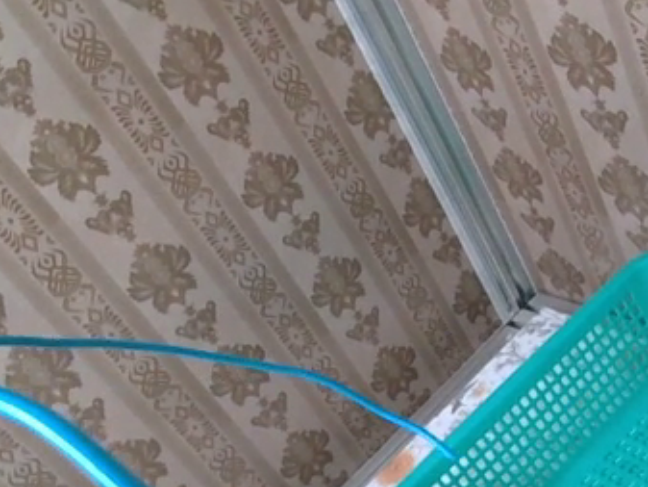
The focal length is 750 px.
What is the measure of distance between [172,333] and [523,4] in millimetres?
430

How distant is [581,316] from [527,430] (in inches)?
4.32

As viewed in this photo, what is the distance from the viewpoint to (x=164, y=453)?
2.432 feet

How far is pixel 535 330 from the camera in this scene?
83.0 cm

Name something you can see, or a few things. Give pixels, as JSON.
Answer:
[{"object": "blue cable", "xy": [116, 478]}]

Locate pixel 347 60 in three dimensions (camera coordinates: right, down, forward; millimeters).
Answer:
(24, -181, 774)

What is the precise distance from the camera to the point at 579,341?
64.3 centimetres

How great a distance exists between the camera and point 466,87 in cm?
75.8

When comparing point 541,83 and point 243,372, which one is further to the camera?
point 243,372

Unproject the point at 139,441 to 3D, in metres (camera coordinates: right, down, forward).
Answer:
(-0.181, 0.195, 0.727)

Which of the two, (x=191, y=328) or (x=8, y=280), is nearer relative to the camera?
(x=8, y=280)

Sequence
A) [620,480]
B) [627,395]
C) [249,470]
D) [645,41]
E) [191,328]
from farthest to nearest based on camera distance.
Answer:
[249,470] > [191,328] > [627,395] > [620,480] > [645,41]

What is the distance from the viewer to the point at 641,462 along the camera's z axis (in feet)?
2.020

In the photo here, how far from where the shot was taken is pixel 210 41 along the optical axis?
702mm

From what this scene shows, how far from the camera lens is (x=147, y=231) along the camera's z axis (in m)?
0.701

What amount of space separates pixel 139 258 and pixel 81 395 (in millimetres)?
138

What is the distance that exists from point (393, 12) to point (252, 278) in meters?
0.294

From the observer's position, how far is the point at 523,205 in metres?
0.815
